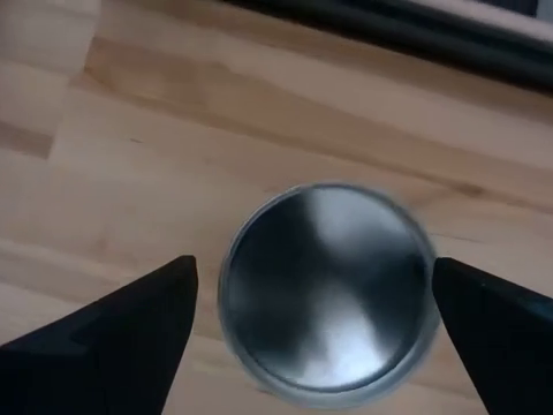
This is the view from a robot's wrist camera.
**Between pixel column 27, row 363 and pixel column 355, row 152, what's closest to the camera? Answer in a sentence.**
Comparing pixel column 27, row 363 and pixel column 355, row 152, the smaller distance from the camera belongs to pixel column 27, row 363.

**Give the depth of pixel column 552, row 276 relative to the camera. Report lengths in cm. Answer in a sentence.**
The camera depth at pixel column 552, row 276 is 21.1 centimetres.

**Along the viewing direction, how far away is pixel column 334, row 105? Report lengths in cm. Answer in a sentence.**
The camera depth at pixel column 334, row 105 is 20.7 centimetres.

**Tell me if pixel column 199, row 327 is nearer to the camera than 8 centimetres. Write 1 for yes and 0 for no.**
0

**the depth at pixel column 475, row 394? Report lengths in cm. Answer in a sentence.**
Looking through the camera, pixel column 475, row 394 is about 20.9 centimetres away.

